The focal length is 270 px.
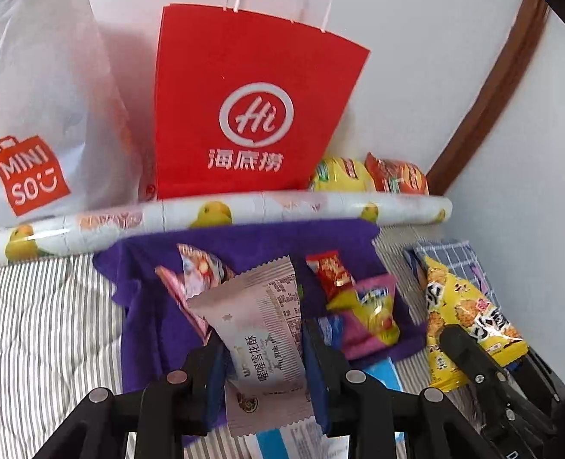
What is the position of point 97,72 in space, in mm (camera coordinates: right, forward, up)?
(-178, 181, 166)

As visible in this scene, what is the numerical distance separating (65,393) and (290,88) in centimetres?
40.0

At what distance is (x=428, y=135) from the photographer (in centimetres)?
56.1

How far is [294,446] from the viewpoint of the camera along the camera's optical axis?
15.3 centimetres

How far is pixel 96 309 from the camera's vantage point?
227mm

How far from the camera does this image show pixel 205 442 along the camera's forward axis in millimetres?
178

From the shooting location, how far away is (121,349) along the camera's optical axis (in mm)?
179

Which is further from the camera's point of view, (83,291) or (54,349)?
(83,291)

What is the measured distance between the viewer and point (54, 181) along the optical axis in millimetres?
199

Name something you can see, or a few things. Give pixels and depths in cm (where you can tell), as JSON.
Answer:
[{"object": "white miniso bag", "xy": [28, 132]}, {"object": "pale pink snack packet", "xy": [264, 340], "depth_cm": 10.0}, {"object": "red paper bag", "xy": [251, 106], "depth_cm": 26.6}, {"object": "striped bedding", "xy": [45, 313], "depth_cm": 19.7}, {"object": "lemon-print roll", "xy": [208, 215], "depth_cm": 29.7}, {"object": "purple cloth", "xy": [149, 305], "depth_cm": 22.9}]

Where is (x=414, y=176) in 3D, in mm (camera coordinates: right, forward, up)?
(309, 560, 132)

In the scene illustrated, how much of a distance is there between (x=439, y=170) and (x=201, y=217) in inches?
26.03

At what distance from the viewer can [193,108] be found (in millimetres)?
246

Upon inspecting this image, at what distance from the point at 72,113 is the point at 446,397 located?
0.309 meters

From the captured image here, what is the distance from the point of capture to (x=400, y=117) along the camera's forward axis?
494 mm

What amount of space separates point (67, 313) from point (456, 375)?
0.357 meters

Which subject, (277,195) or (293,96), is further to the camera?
(277,195)

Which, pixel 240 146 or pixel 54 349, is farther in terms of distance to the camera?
pixel 240 146
